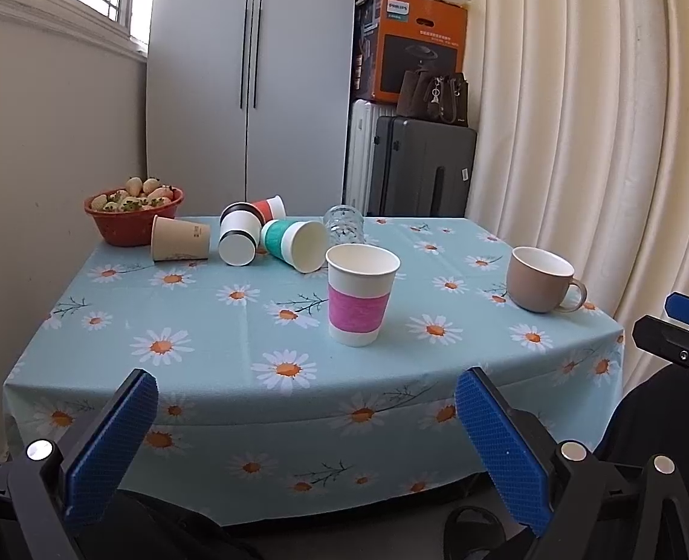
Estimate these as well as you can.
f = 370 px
Input: I wonder if the point at (405, 226) is further away from the camera than the tan mug @ (543, 287). Return a boolean.
Output: true
Input: dist the tan mug @ (543, 287) to the point at (405, 226) (mm)?
Output: about 376 millimetres
Input: How far is the pink sleeve @ (358, 314) from the daisy cloth @ (246, 348) (mm)?
Output: about 118 millimetres
Input: How much distance separates the camera from the pink sleeve @ (358, 314) (mm)?
Output: about 371 millimetres
Input: Let me check the distance from the point at (81, 279) to the point at (486, 238). Answer in mm.
Output: about 768 millimetres
Input: Could you figure out which of the daisy cloth @ (246, 348) and the point at (81, 279) is farther away?
Output: the point at (81, 279)
